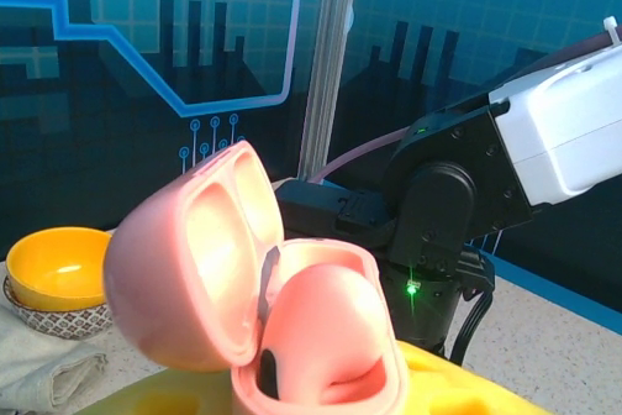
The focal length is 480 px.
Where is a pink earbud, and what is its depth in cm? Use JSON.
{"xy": [326, 327], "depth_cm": 6.3}
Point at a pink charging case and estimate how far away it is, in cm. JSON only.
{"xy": [186, 253], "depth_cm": 6.1}
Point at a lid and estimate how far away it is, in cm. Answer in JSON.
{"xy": [184, 299], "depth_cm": 6.0}
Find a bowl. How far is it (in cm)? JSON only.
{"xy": [54, 264], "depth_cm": 47.0}
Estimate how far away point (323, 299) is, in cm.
6.5
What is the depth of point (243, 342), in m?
0.066
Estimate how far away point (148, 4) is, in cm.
58.2
